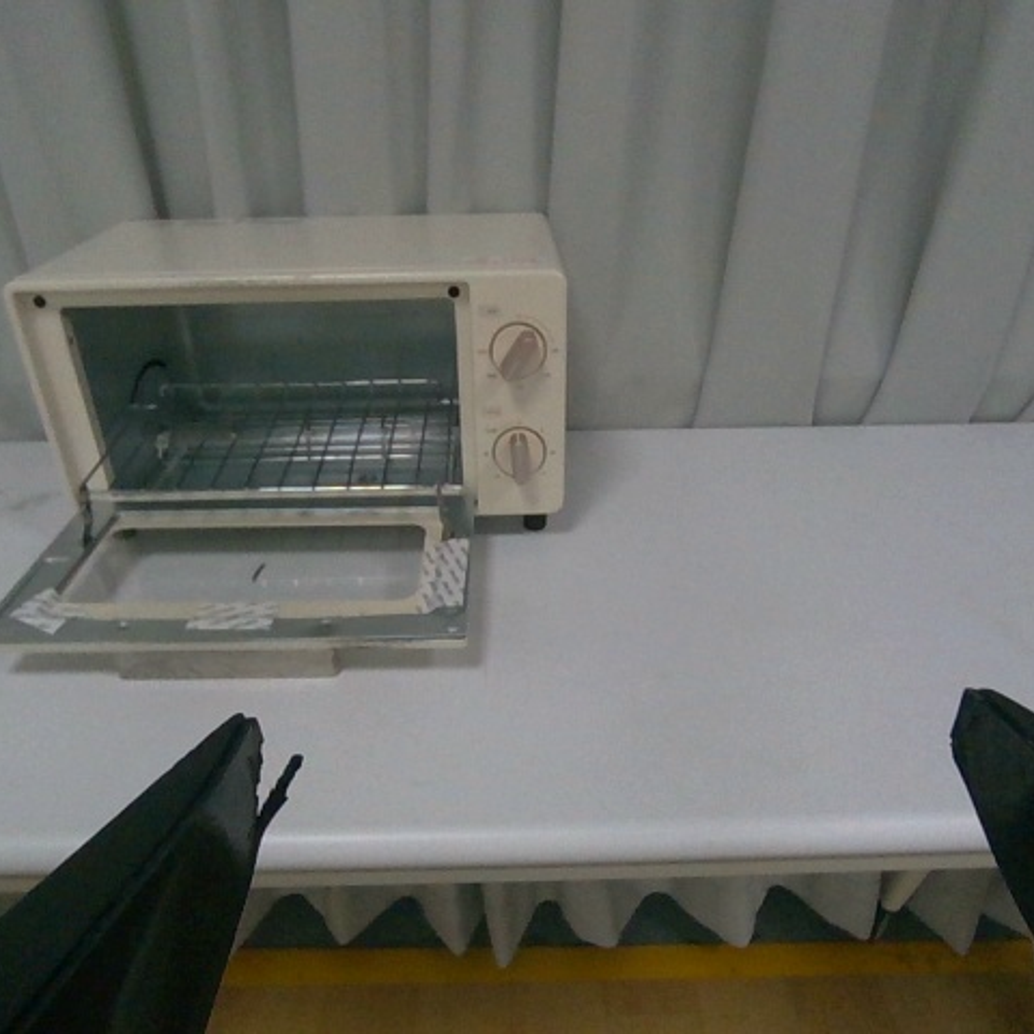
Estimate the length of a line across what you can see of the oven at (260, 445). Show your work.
Real span ≈ 34.8 cm
Endpoints: (52, 445), (563, 445)
Span in the image = 563 − 52 = 511 px
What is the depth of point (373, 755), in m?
0.459
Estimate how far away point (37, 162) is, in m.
0.653
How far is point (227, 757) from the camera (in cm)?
9.1
